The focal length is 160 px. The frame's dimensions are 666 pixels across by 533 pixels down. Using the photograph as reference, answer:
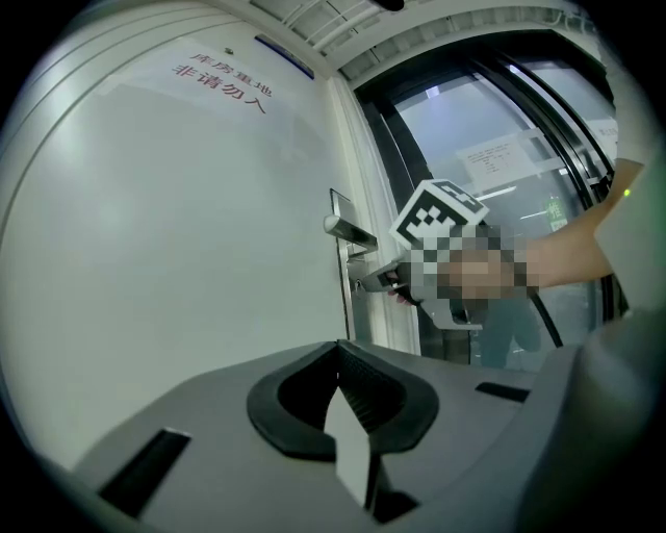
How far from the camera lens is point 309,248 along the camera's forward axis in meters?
0.226

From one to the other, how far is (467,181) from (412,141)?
1.241 ft

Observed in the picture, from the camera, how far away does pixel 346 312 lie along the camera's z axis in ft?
0.844

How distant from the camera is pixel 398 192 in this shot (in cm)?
60.6

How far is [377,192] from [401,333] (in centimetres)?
36.0

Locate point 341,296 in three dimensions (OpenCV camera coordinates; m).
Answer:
(0.014, 0.050, 0.260)

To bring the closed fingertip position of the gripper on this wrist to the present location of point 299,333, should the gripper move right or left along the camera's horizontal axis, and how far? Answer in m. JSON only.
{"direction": "left", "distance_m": 0.050}

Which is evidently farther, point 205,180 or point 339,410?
point 339,410

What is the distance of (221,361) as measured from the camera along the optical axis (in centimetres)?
10.9

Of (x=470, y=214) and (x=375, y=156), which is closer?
(x=470, y=214)

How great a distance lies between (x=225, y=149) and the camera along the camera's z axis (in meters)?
0.143

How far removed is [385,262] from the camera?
343mm

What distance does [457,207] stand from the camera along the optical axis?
4.24 inches

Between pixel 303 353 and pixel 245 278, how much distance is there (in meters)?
0.103

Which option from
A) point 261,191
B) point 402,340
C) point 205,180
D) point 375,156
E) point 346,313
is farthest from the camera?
point 375,156

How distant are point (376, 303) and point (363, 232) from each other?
162 millimetres

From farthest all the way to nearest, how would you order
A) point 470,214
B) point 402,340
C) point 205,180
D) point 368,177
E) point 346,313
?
point 368,177 > point 402,340 > point 346,313 > point 205,180 > point 470,214

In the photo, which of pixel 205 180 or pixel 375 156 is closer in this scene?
pixel 205 180

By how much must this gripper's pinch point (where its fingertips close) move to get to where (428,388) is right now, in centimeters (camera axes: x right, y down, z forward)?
(3.0, -0.4, -6.1)

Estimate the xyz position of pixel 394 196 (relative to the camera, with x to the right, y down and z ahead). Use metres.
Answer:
(0.259, -0.299, 0.611)

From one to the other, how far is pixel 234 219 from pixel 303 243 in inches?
3.76

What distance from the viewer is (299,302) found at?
192 mm

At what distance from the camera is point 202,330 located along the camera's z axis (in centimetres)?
10.5

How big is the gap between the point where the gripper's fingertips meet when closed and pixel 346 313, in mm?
150

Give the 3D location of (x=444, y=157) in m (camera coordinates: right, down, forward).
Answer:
(0.529, -0.519, 0.568)

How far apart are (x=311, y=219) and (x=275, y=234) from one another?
0.252 feet

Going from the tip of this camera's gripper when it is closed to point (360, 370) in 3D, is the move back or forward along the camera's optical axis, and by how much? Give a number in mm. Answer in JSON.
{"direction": "back", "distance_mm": 32}
